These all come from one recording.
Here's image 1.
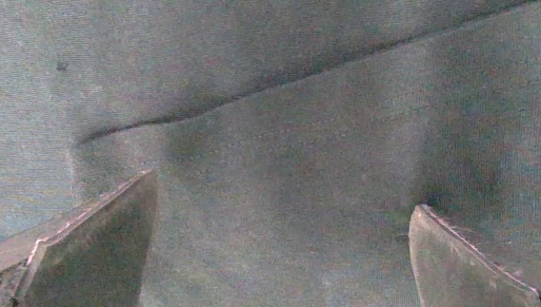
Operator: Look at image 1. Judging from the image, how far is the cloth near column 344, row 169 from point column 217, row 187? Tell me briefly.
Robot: Straight line: 5 cm.
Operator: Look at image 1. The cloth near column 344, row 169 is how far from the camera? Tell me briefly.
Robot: About 15 cm from the camera.
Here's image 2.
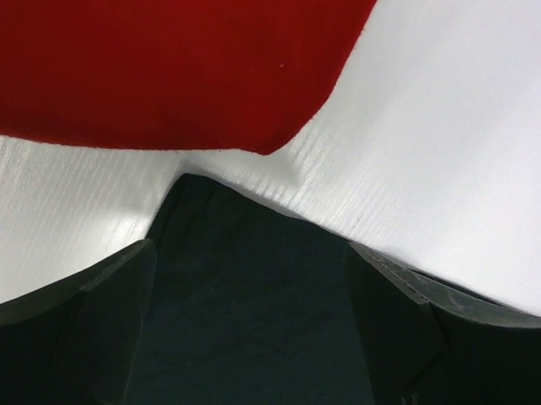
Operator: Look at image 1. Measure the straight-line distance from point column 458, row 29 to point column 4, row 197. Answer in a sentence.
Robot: They're about 19 cm apart.
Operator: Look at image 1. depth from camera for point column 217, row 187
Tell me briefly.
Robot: 17 cm or so.
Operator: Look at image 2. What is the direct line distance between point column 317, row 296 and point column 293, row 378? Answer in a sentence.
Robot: The distance is about 7 cm.
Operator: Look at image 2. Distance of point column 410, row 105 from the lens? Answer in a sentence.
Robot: It's 17 cm away.
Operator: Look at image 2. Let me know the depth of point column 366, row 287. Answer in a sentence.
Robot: Its depth is about 12 cm.
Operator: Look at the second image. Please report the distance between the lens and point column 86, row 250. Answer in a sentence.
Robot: It's roughly 16 cm from the lens.
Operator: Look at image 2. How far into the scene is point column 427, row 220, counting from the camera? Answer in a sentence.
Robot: That's 21 cm.
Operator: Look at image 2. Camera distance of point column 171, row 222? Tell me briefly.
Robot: About 17 cm from the camera.
